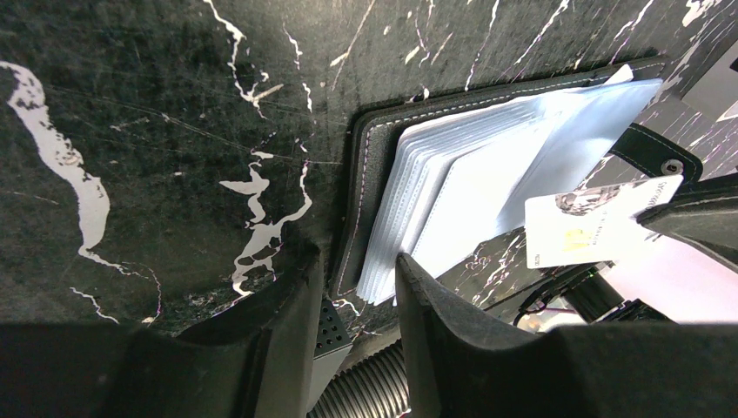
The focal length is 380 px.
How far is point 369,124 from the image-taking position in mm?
103

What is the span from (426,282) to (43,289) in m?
0.101

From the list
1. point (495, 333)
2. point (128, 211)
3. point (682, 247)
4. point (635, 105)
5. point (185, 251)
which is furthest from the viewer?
point (682, 247)

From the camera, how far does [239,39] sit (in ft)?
0.242

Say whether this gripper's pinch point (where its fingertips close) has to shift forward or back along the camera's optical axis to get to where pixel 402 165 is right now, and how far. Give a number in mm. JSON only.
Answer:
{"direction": "back", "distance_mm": 37}

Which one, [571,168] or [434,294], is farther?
[571,168]

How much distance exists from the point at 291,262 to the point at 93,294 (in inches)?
2.47

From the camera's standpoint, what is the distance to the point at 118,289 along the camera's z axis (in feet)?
0.358

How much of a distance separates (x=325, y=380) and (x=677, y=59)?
0.235 m

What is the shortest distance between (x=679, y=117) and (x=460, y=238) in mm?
205

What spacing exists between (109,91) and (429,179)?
0.081m

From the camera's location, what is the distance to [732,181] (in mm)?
147

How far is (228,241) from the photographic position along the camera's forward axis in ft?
0.386

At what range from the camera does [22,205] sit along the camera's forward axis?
0.077 m

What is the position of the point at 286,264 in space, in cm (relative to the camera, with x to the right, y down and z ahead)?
(-2.9, 2.0, 14.4)

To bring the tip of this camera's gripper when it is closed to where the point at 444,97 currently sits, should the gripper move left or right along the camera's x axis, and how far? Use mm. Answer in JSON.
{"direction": "right", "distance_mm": 27}

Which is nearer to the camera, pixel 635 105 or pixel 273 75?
pixel 273 75

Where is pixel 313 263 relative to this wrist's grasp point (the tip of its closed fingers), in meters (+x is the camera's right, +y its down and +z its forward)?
(-0.014, 0.000, -0.021)

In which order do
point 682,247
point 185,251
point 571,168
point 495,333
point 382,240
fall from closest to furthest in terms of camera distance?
point 495,333 → point 185,251 → point 382,240 → point 571,168 → point 682,247

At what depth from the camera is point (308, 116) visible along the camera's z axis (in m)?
0.096

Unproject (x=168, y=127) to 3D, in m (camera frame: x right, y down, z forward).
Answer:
(-0.041, -0.018, 0.080)

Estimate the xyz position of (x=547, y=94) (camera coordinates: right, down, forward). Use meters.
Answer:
(0.067, -0.042, 0.134)

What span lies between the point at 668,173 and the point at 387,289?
16.6 cm

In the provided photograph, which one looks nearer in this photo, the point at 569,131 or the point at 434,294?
the point at 434,294

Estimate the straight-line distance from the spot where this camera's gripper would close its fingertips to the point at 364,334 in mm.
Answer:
132

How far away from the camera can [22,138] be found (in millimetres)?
68

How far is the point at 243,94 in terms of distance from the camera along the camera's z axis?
0.272ft
